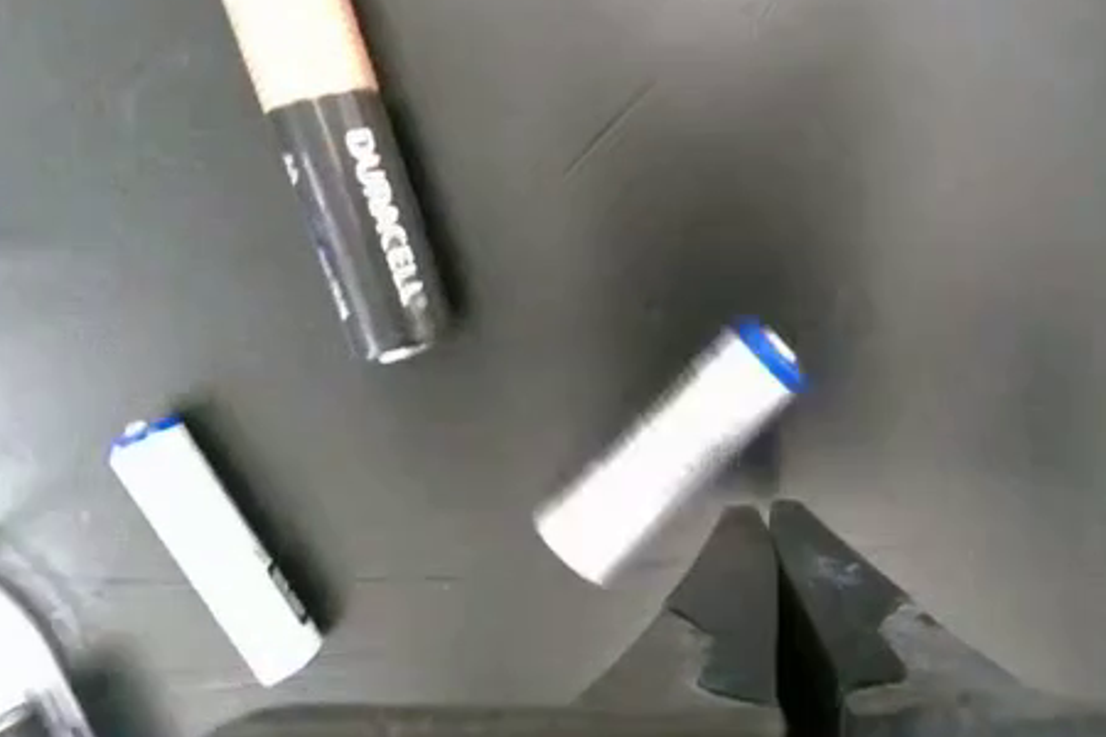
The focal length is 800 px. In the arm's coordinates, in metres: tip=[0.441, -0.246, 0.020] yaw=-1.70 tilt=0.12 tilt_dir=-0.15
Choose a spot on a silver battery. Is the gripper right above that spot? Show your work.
Silver battery: pixel (667, 455)
Going straight down, the gripper lands at: (737, 510)
Gap right in the picture ≈ -0.010 m
Gap up in the picture ≈ 0.010 m
Picture right, in the arm's axes = (cos(yaw), sin(yaw)) = (cos(-1.70), sin(-1.70)) = (-0.129, -0.992)
Picture up, in the arm's axes = (-sin(yaw), cos(yaw)) = (0.992, -0.129)
Move = gap right × picture right + gap up × picture up = -0.010 × (-0.129, -0.992) + 0.010 × (0.992, -0.129) = (0.011, 0.009) m
Goal = tip + move = (0.441, -0.246) + (0.011, 0.009) = (0.452, -0.237) m
Distance to move = √(0.011² + 0.009²) = 0.014 m
Lined up (within 0.02 m)? 0.014 < 0.02, so yes
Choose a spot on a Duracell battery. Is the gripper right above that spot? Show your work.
Duracell battery: pixel (345, 168)
Going straight down, the gripper lands at: (737, 510)
Gap right in the picture ≈ -0.051 m
Gap up in the picture ≈ 0.050 m
Picture right, in the arm's axes = (cos(yaw), sin(yaw)) = (cos(-1.70), sin(-1.70)) = (-0.129, -0.992)
Picture up, in the arm's axes = (-sin(yaw), cos(yaw)) = (0.992, -0.129)
Move = gap right × picture right + gap up × picture up = -0.051 × (-0.129, -0.992) + 0.050 × (0.992, -0.129) = (0.056, 0.044) m
Goal = tip + move = (0.441, -0.246) + (0.056, 0.044) = (0.497, -0.202) m
Distance to move = √(0.056² + 0.044²) = 0.071 m
Lined up (within 0.02 m)? 0.071 ≥ 0.02, so no
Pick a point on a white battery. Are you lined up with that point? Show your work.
White battery: pixel (222, 546)
Going straight down, the gripper lands at: (737, 510)
Gap right in the picture ≈ -0.075 m
Gap up in the picture ≈ -0.004 m
Picture right, in the arm's axes = (cos(yaw), sin(yaw)) = (cos(-1.70), sin(-1.70)) = (-0.129, -0.992)
Picture up, in the arm's axes = (-sin(yaw), cos(yaw)) = (0.992, -0.129)
Move = gap right × picture right + gap up × picture up = -0.075 × (-0.129, -0.992) + (-0.004) × (0.992, -0.129) = (0.006, 0.075) m
Goal = tip + move = (0.441, -0.246) + (0.006, 0.075) = (0.447, -0.171) m
Distance to move = √(0.006² + 0.075²) = 0.075 m
Lined up (within 0.02 m)? 0.075 ≥ 0.02, so no
